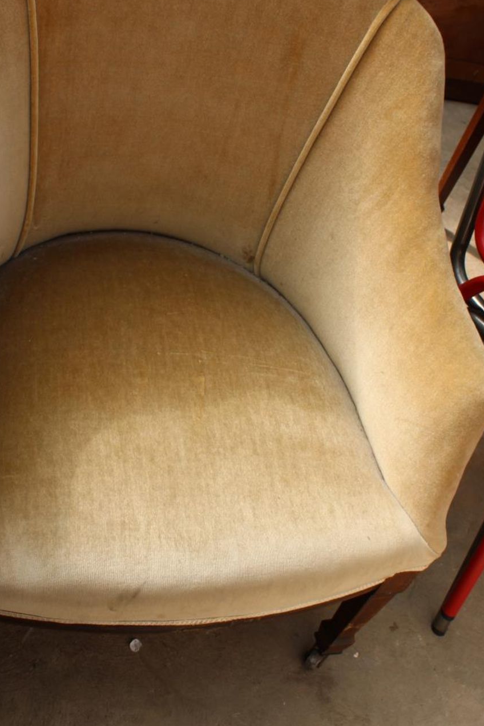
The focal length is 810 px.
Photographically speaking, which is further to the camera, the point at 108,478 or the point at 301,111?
the point at 301,111

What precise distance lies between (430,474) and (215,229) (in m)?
0.45

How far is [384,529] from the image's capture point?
921 mm

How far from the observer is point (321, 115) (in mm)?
1025

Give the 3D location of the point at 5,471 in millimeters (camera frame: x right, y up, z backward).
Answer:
(-239, -109, -811)

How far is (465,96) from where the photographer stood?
2.66 m

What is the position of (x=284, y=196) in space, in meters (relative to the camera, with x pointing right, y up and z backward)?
(0.06, 0.23, -1.08)

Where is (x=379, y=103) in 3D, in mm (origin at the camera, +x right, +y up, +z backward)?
(169, 319, -989)

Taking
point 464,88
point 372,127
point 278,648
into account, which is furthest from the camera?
point 464,88

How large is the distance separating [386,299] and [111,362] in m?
0.34

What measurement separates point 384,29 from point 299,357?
16.4 inches

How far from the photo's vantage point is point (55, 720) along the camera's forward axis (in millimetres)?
1072

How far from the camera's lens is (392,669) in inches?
49.6

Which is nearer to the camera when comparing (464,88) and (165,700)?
(165,700)

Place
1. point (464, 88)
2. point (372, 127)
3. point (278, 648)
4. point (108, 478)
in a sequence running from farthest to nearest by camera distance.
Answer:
point (464, 88), point (278, 648), point (372, 127), point (108, 478)

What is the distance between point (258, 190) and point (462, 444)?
435 millimetres

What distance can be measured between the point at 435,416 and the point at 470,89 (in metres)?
2.06

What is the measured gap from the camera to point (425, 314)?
925 mm

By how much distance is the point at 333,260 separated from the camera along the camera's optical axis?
3.45 feet

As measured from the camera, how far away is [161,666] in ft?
3.80

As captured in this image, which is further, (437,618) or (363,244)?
(437,618)

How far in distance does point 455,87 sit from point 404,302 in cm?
193

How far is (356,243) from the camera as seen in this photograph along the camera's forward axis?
1.01 metres
